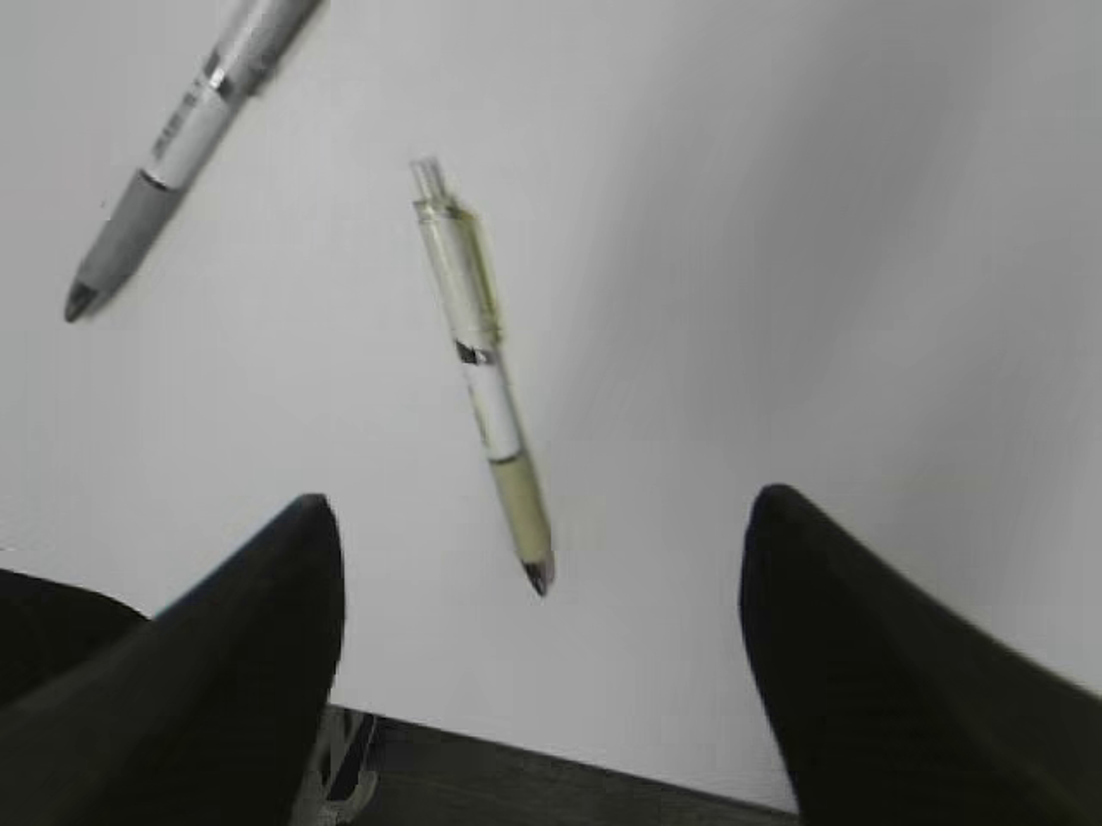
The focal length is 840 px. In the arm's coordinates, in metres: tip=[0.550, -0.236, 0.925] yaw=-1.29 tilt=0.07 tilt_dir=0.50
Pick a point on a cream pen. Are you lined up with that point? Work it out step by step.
Cream pen: pixel (482, 370)
Where the gripper would land: (545, 298)
Offset right in the picture: about -0.019 m
Offset up in the picture: about -0.020 m
Picture right, in the arm's axes = (cos(yaw), sin(yaw)) = (cos(-1.29), sin(-1.29)) = (0.277, -0.961)
Picture up, in the arm's axes = (-sin(yaw), cos(yaw)) = (0.961, 0.277)
Move = offset right * picture right + offset up * picture up = -0.019 * (0.277, -0.961) + (-0.020) * (0.961, 0.277) = (-0.024, 0.013) m
Target = tip + move = (0.550, -0.236) + (-0.024, 0.013) = (0.526, -0.223) m
Distance to move = sqrt((-0.024)^2 + 0.013^2) = 0.027 m
Lined up (within 0.02 m)? 0.027 >= 0.02, so no
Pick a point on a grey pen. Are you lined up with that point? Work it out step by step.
Grey pen: pixel (181, 147)
Where the gripper would land: (545, 298)
Offset right in the picture: about -0.100 m
Offset up in the picture: about 0.044 m
Picture right, in the arm's axes = (cos(yaw), sin(yaw)) = (cos(-1.29), sin(-1.29)) = (0.277, -0.961)
Picture up, in the arm's axes = (-sin(yaw), cos(yaw)) = (0.961, 0.277)
Move = offset right * picture right + offset up * picture up = -0.100 * (0.277, -0.961) + 0.044 * (0.961, 0.277) = (0.015, 0.108) m
Target = tip + move = (0.550, -0.236) + (0.015, 0.108) = (0.565, -0.128) m
Distance to move = sqrt(0.015^2 + 0.108^2) = 0.109 m
Lined up (within 0.02 m)? 0.109 >= 0.02, so no
